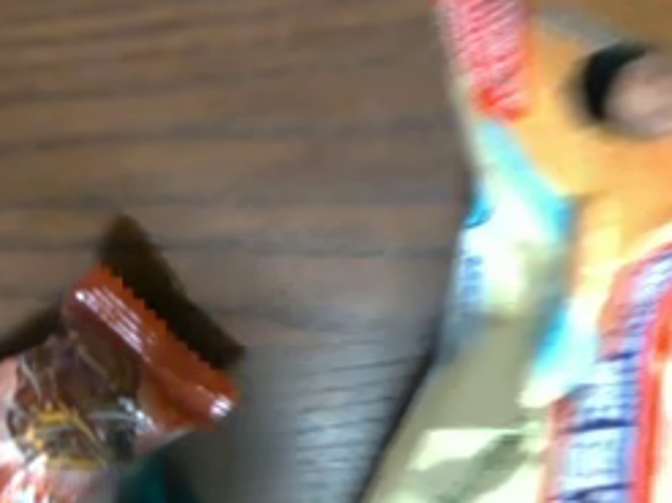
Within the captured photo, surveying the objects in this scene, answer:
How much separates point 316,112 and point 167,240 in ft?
0.176

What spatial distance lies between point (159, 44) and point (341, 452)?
0.120m

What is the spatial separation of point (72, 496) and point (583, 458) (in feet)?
0.457

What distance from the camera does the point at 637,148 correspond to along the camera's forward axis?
15.4 centimetres

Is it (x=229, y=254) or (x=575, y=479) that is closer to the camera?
(x=575, y=479)

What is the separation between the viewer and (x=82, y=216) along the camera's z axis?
244mm

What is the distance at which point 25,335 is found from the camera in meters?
0.254

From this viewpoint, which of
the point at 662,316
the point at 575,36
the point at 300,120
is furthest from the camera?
the point at 300,120

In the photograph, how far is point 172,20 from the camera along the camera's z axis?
0.229 metres

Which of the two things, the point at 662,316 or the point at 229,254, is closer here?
the point at 662,316

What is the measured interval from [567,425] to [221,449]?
0.107 m

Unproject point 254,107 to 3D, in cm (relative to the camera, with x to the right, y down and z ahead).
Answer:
(-2.0, -3.6, 23.0)

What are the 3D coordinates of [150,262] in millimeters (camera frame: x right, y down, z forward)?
(-50, 3, 243)

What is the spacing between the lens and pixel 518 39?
0.154 meters

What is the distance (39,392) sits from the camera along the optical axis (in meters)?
0.235

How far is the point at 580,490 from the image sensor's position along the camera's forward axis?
0.627ft

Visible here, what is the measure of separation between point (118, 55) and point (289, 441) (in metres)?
0.114

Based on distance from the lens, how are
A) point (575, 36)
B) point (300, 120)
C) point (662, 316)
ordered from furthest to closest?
1. point (300, 120)
2. point (662, 316)
3. point (575, 36)

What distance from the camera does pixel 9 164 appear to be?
244mm

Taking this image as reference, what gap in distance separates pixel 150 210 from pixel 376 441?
88 millimetres

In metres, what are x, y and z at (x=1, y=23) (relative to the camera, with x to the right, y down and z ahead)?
(-0.086, -0.059, 0.236)

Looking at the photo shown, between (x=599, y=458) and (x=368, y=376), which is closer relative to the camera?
(x=599, y=458)

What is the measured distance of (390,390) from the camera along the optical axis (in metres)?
0.240
